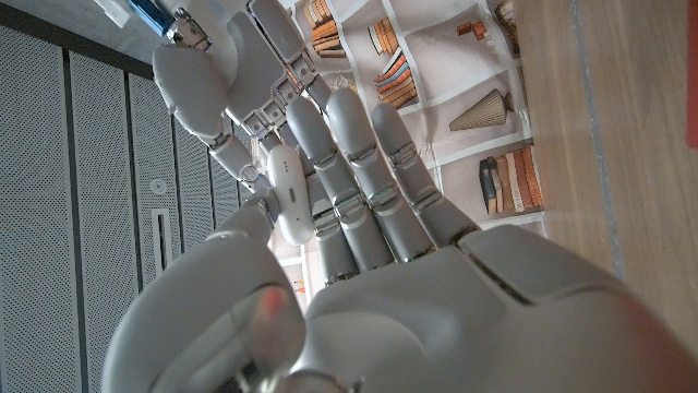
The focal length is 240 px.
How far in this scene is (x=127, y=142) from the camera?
3.739 ft

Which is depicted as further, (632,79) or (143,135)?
(143,135)

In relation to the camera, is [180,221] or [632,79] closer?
[632,79]

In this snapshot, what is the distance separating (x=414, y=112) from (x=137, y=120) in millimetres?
1322

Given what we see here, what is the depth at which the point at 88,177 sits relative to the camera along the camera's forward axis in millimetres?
1010

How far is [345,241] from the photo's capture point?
0.115m

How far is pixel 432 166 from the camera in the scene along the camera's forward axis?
0.634 m

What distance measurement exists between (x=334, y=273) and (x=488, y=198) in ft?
1.896

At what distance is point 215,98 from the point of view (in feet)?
0.558

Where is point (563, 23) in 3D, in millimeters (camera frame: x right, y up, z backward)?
(303, 227, -335)

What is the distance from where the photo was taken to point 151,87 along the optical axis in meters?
1.262

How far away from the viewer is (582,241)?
364 mm

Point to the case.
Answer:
(287,194)

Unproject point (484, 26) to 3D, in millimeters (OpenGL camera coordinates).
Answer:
(337, 386, -580)

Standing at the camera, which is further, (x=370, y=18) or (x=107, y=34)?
(x=107, y=34)

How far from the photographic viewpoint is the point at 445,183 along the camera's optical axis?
60.9 cm

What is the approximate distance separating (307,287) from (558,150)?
706 mm

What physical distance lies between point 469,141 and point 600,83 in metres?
0.319
